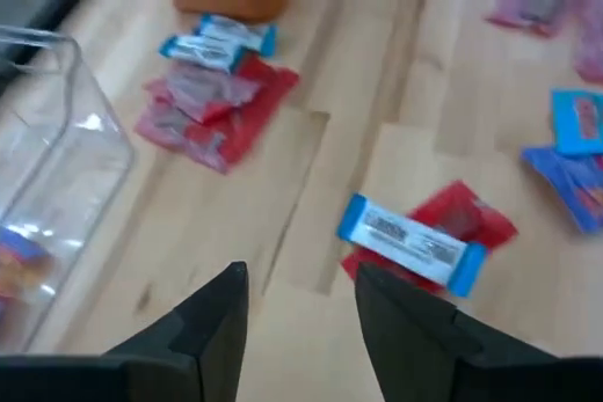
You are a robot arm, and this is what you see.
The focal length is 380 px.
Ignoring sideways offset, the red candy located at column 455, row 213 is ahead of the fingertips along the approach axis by 0.15 metres.
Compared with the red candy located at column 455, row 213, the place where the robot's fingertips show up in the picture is lower.
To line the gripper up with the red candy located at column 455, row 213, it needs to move 0.12 metres right.
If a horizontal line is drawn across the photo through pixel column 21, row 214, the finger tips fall below it.
